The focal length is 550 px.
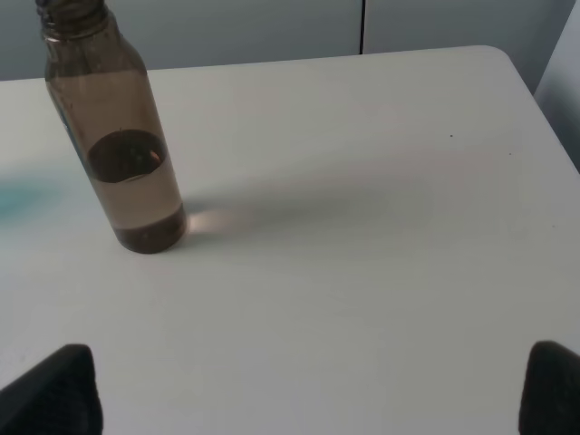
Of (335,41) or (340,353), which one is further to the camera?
(335,41)

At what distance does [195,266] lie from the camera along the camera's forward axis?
446mm

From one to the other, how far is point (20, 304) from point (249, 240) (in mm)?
182

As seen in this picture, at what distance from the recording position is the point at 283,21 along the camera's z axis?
0.712m

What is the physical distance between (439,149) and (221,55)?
1.168 feet

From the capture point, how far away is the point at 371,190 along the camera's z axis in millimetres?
497

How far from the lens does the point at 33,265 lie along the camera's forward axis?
17.86 inches

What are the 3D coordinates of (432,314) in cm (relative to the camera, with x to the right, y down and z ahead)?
(10.4, 7.1, 41.1)

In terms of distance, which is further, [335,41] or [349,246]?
[335,41]

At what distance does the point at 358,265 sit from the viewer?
0.443m

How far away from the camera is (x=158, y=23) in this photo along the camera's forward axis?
71.5cm

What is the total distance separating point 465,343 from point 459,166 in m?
0.186

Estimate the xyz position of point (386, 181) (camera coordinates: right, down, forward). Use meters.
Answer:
(0.086, -0.034, 0.505)

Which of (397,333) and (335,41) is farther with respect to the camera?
(335,41)

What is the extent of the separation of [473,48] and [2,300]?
553 millimetres

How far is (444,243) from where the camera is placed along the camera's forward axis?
455 millimetres

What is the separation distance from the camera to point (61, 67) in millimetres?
325

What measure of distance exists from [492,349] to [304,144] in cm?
25.7

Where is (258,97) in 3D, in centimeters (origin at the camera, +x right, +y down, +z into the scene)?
(-3.6, -13.1, 59.6)

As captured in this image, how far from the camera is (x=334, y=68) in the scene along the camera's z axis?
629 millimetres

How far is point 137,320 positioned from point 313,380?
13.9 cm
